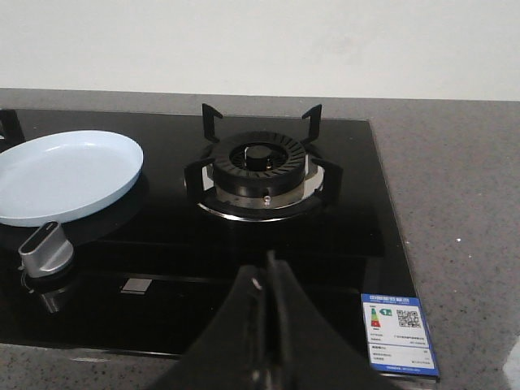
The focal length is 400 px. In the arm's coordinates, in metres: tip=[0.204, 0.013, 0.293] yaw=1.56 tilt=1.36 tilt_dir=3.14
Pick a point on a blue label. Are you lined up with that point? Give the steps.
Blue label: pixel (396, 321)
Going straight down, the gripper lands: below the image
Error right in the image ≈ 0.095 m
Error up in the image ≈ 0.125 m
Image right, in the arm's axes = (cos(yaw), sin(yaw)) = (cos(1.56), sin(1.56)) = (0.011, 1.000)
Image up, in the arm's axes = (-sin(yaw), cos(yaw)) = (-1.000, 0.011)
Move = error right * image right + error up * image up = 0.095 * (0.011, 1.000) + 0.125 * (-1.000, 0.011) = (-0.124, 0.096) m
New position = tip + move = (0.204, 0.013) + (-0.124, 0.096) = (0.080, 0.109) m
Length of the move = sqrt((-0.124)^2 + 0.096^2) = 0.157 m
Lined up (within 0.02 m)? 0.157 >= 0.02, so no
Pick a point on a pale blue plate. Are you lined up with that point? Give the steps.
Pale blue plate: pixel (64, 175)
Going straight down, the gripper lands: below the image
Error right in the image ≈ -0.243 m
Error up in the image ≈ 0.332 m
Image right, in the arm's axes = (cos(yaw), sin(yaw)) = (cos(1.56), sin(1.56)) = (0.011, 1.000)
Image up, in the arm's axes = (-sin(yaw), cos(yaw)) = (-1.000, 0.011)
Move = error right * image right + error up * image up = -0.243 * (0.011, 1.000) + 0.332 * (-1.000, 0.011) = (-0.335, -0.239) m
New position = tip + move = (0.204, 0.013) + (-0.335, -0.239) = (-0.131, -0.226) m
Length of the move = sqrt((-0.335)^2 + (-0.239)^2) = 0.412 m
Lined up (within 0.02 m)? 0.412 >= 0.02, so no
